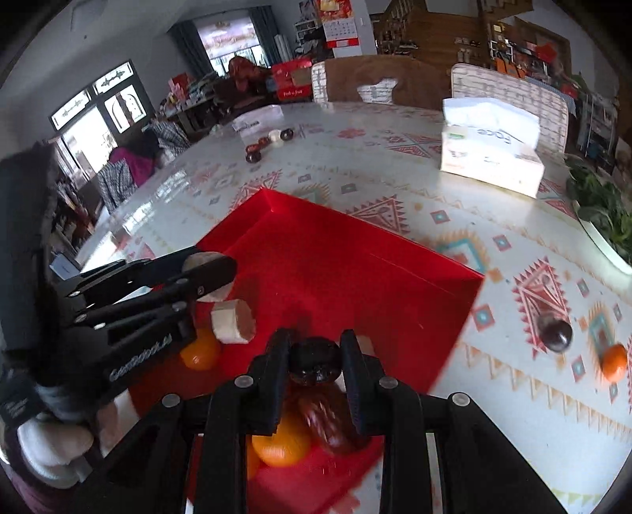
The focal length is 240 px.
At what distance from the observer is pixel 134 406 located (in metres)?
0.159

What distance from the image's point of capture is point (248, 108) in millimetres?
2626

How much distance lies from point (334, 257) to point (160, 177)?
588 millimetres

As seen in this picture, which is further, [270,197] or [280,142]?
[280,142]

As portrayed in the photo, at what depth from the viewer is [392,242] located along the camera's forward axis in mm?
175

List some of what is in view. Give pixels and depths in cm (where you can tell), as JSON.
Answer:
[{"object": "reddish fruit", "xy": [328, 423], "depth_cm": 10.9}, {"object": "red tray", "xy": [395, 245], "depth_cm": 17.5}, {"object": "small orange", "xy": [614, 362]}, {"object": "tissue box", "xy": [490, 154], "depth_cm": 19.9}, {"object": "dark round fruit", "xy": [315, 364], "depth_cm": 10.2}]

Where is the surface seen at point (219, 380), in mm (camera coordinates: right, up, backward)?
(-71, -83, -164)

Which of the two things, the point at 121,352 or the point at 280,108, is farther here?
the point at 280,108

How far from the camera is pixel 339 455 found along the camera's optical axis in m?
0.101

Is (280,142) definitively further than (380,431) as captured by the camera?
Yes

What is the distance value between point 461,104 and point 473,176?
0.095 m

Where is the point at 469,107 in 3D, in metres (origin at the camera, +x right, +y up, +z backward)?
(0.190, 0.200, -0.195)

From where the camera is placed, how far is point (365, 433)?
6.3cm

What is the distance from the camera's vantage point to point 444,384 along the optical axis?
130 mm

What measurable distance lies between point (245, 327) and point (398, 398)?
5.08 inches

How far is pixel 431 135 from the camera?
33.1 cm

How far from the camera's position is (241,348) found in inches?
7.00

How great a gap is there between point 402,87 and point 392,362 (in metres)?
0.792
